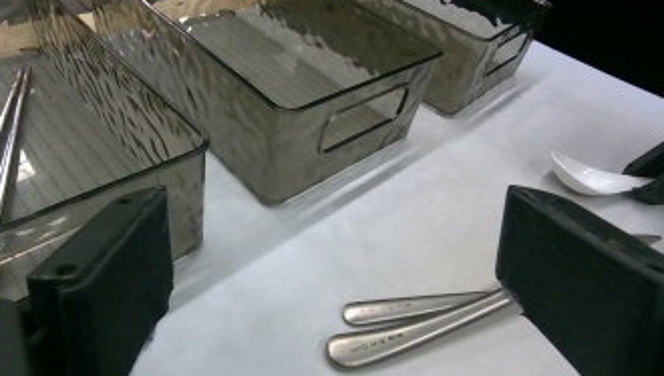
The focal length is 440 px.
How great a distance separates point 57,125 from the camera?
0.949 ft

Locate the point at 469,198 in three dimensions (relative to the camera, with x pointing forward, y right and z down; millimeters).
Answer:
(325, 99, 7)

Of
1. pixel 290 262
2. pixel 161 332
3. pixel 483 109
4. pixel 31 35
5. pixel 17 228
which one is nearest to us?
pixel 17 228

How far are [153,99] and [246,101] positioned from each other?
0.164ft

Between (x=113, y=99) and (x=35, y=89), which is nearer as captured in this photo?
(x=113, y=99)

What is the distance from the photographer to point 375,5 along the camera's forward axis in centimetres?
38.9

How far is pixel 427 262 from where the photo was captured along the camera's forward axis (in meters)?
0.273

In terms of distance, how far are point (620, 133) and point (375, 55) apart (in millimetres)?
263

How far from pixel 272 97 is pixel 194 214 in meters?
0.172

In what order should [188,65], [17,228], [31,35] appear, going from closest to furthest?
[17,228] < [188,65] < [31,35]

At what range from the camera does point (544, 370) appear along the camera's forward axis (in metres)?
0.237

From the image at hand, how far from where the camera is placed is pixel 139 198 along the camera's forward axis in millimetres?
88

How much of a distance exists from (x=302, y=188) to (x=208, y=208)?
0.062m

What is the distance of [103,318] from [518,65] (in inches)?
19.14

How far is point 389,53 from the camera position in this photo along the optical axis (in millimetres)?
346

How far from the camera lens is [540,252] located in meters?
0.085

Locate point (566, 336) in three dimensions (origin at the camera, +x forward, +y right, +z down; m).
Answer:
(0.081, 0.041, 0.026)

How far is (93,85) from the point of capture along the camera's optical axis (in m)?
0.280

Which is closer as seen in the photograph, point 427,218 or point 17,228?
point 17,228

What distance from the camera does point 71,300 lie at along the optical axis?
0.194 feet

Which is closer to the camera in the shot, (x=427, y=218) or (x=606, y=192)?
(x=427, y=218)

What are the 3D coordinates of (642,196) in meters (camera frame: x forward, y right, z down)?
(0.350, 0.238, 0.006)

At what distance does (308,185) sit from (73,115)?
0.178m
